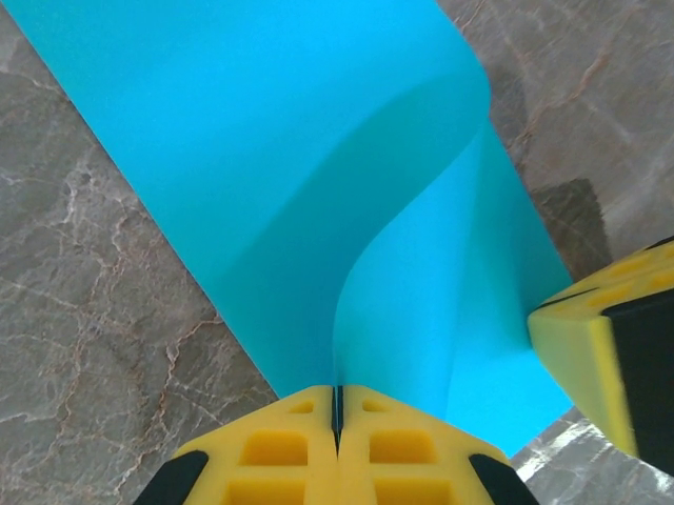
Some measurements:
At what distance from the camera does the sheet at (x=348, y=210) appear? 11.3 centimetres
Please determine whether the point at (x=288, y=243) is closer to the camera than the point at (x=561, y=484). yes
Would you say the point at (x=334, y=302) lies more than 20 centimetres from where the camera is? no
From where the camera stands, is the point at (x=341, y=363) or the point at (x=631, y=323) closer? the point at (x=631, y=323)
How far is the point at (x=33, y=446) from where the picture was taken? 10.0 centimetres
how far away is the point at (x=583, y=428) from the camera in this shot 13.5 centimetres
